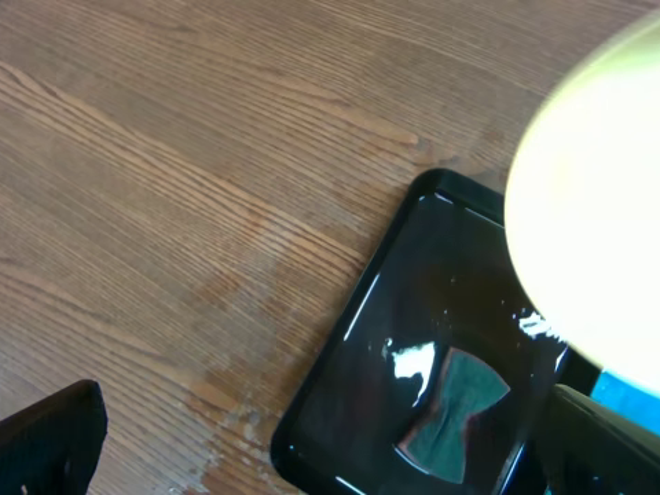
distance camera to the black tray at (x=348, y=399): 37 cm
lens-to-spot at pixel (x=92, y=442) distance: 9 cm
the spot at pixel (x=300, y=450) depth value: 36 cm
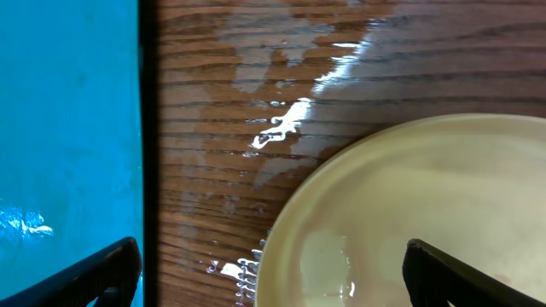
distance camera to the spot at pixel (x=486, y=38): 12 cm
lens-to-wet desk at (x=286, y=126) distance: 15 cm
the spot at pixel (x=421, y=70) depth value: 13 cm
